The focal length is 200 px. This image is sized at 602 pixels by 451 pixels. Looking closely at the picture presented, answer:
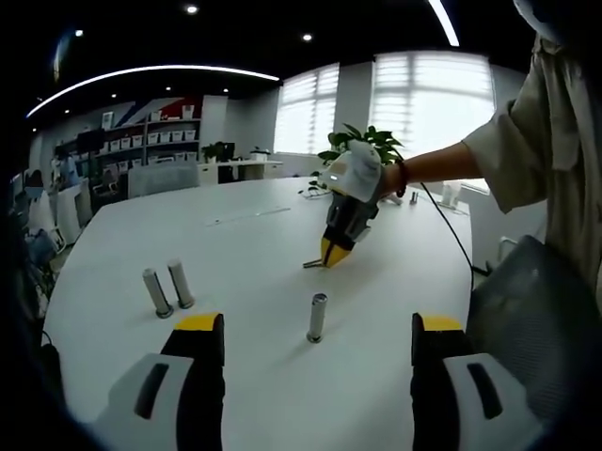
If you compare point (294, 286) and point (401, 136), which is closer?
point (294, 286)

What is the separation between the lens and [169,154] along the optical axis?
3682mm

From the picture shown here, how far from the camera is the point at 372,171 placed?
0.763 feet

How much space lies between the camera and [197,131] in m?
3.987

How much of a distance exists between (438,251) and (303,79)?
4.130 meters

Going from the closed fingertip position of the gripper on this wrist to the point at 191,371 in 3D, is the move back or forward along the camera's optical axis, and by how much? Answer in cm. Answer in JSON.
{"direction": "back", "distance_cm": 6.5}

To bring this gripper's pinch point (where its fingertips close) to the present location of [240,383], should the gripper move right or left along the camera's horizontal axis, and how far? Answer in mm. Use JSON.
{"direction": "left", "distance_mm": 73}

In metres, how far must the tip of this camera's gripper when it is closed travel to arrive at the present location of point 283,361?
0.099

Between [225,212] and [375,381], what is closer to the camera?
[375,381]

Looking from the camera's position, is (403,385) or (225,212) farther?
(225,212)

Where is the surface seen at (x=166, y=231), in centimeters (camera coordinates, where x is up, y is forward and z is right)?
(-0.6, 40.4, -37.9)

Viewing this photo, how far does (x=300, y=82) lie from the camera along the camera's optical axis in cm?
322.8

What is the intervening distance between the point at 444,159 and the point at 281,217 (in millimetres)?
446

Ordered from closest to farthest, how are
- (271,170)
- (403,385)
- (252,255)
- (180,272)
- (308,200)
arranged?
(403,385)
(180,272)
(252,255)
(308,200)
(271,170)

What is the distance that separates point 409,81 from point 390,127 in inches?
30.05

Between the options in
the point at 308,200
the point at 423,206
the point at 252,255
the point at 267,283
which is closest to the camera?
the point at 267,283

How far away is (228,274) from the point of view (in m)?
0.293

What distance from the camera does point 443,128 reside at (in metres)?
1.780

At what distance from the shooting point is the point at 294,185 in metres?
1.106

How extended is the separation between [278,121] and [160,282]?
14.549 ft

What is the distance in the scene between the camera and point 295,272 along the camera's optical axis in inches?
12.75

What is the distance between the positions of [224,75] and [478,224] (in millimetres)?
5876

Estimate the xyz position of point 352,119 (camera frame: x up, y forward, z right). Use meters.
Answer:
(1.624, 2.601, 0.557)

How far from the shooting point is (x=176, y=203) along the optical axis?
2.085ft

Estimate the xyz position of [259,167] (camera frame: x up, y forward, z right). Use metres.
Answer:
(1.065, 3.241, -0.962)

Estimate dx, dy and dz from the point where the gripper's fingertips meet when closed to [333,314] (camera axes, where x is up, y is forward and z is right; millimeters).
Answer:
(-52, 126, 21)

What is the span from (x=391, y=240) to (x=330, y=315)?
322mm
